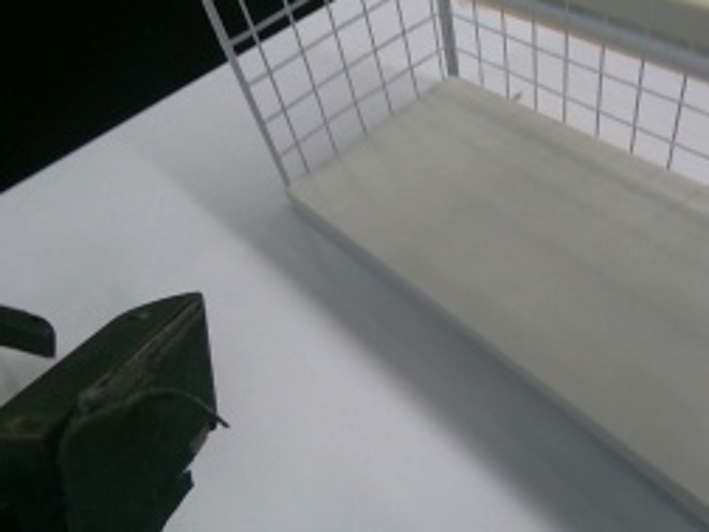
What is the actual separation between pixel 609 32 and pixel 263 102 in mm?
403

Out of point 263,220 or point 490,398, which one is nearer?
point 490,398

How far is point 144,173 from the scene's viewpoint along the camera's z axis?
0.48 meters

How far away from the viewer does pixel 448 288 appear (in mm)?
317

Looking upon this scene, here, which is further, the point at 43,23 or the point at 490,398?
the point at 43,23

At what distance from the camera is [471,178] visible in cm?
36.6

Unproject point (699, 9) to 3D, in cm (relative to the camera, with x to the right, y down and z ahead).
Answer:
(6.6, -4.9, 11.0)

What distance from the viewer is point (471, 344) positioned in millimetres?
310

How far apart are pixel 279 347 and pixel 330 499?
0.09 meters

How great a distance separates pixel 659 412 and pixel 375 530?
0.13 m

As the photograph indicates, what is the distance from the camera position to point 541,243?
32.1 cm

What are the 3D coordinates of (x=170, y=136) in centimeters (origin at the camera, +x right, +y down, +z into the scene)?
(-14.2, -10.1, 50.3)

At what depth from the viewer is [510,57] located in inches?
17.88

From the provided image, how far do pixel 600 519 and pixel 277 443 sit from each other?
15.4 cm

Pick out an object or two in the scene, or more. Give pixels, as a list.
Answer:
- wire rack [626,91]

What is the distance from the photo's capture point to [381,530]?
0.26 m

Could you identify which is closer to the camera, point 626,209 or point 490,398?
point 490,398

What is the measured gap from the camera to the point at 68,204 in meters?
0.48
